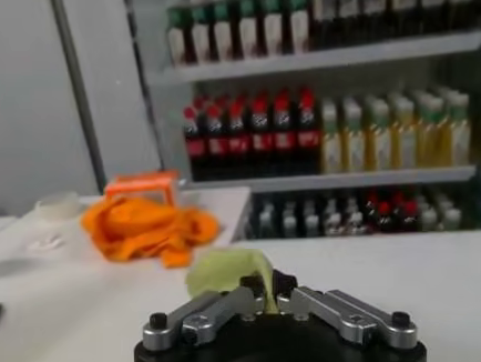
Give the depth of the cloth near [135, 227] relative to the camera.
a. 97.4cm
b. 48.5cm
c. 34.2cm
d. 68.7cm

d

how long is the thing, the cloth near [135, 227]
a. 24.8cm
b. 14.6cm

a

